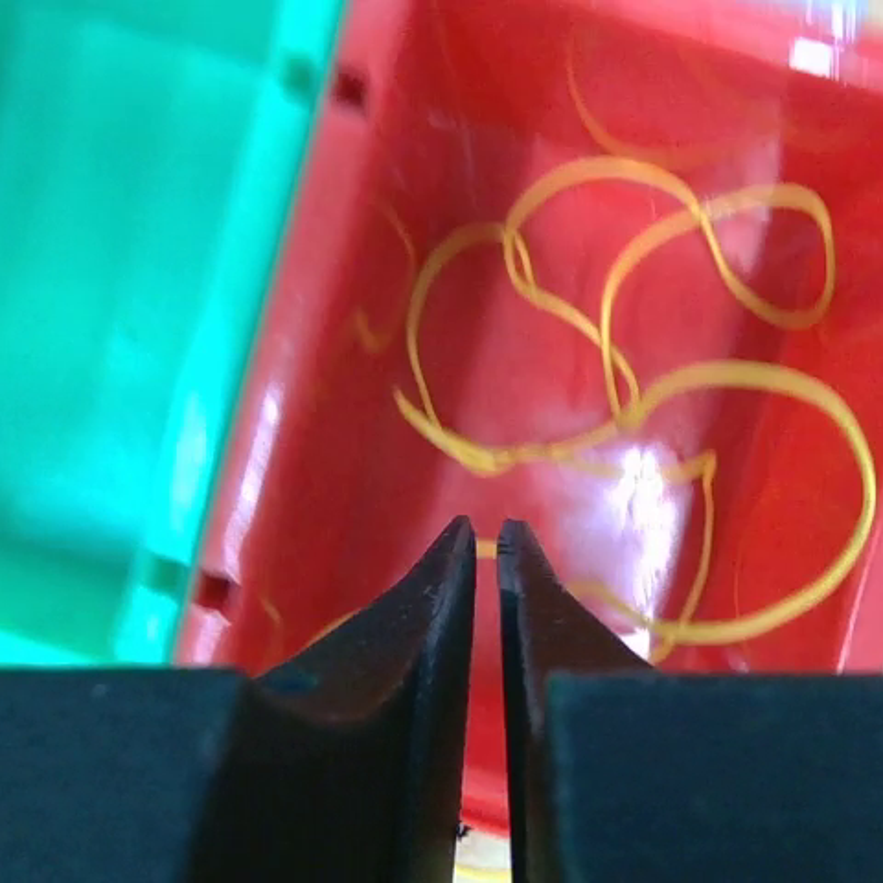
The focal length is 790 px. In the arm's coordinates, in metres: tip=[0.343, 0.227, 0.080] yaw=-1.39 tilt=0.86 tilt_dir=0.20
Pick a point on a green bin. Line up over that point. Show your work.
Green bin: at (28, 157)
Spot straight below the gripper: (505, 508)
Error right in the picture ≈ -0.128 m
Error up in the picture ≈ 0.094 m
Picture right, in the arm's axes = (cos(yaw), sin(yaw)) = (cos(-1.39), sin(-1.39)) = (0.180, -0.984)
Picture up, in the arm's axes = (-sin(yaw), cos(yaw)) = (0.984, 0.180)
Move = error right × picture right + error up × picture up = -0.128 × (0.180, -0.984) + 0.094 × (0.984, 0.180) = (0.069, 0.143) m
Target = tip + move = (0.343, 0.227) + (0.069, 0.143) = (0.412, 0.370) m
Distance to move = √(0.069² + 0.143²) = 0.159 m
Already lined up (within 0.02 m)? 0.159 ≥ 0.02, so no
